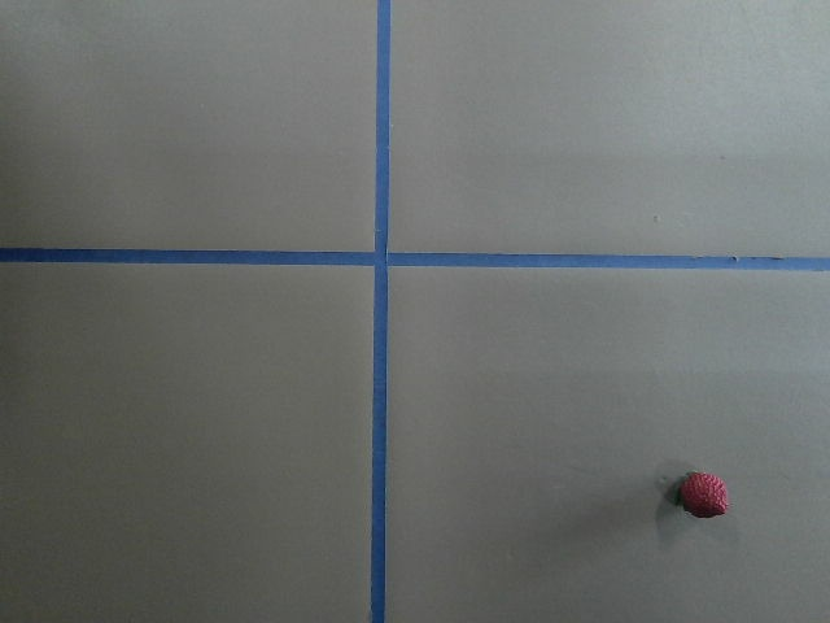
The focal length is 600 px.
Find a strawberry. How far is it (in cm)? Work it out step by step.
Location: (704, 496)
Endpoints: (704, 473), (704, 517)
Span in pixels = 517 − 473 = 44 px
True span ≈ 3.0 cm
Distance from the camera = focal length × true span / span in pixels = 600 × 3.0 / 44 = 40.9 cm
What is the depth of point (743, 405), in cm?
44.5
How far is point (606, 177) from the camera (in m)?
0.455
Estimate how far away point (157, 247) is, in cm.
43.8
